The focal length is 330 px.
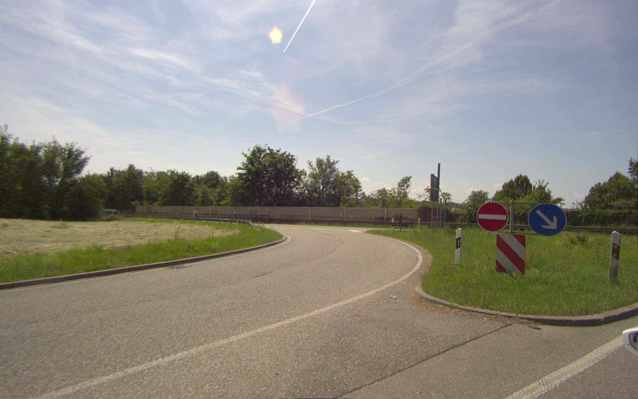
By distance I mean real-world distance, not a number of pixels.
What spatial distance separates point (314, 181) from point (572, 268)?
1742 inches

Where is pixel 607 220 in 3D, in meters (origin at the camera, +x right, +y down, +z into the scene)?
(24.11, 1.51, 27.60)

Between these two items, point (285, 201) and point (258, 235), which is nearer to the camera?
point (258, 235)

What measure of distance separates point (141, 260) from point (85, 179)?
32061mm

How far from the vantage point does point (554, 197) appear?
38.3m

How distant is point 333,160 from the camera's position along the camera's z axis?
49103 millimetres

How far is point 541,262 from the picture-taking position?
7404mm

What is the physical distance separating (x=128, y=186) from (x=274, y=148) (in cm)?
3730

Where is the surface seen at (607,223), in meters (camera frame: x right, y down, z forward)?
(24.08, 1.75, 27.55)

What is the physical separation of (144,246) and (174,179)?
56066mm

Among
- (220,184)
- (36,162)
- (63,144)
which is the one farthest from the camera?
(220,184)

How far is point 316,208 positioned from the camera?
4169cm

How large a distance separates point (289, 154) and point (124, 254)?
4057cm

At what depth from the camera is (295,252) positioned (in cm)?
1108

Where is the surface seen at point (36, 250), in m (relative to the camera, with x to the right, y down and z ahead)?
(-7.69, 1.26, 8.82)

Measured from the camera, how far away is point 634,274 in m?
6.57

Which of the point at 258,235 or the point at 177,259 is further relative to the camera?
the point at 258,235

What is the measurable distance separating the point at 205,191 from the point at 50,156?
119 ft

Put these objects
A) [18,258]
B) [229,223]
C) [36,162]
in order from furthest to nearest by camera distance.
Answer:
1. [36,162]
2. [229,223]
3. [18,258]

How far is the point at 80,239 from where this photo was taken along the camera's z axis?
12.1 m

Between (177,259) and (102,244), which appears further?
(102,244)

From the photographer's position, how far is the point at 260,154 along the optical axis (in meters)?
49.8

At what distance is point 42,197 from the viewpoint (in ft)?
98.5
